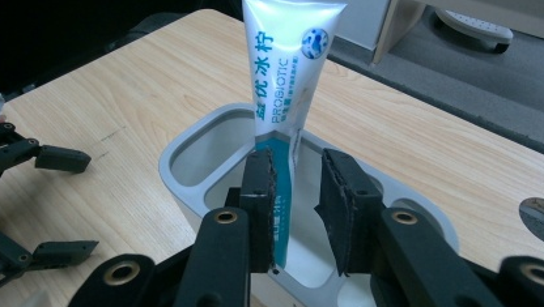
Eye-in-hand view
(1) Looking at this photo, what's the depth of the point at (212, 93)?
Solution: Around 361 mm.
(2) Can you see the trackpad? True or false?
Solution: false
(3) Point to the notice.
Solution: I'd need a view that shows the notice, and this one doesn't.
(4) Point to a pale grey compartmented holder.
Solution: (187, 154)
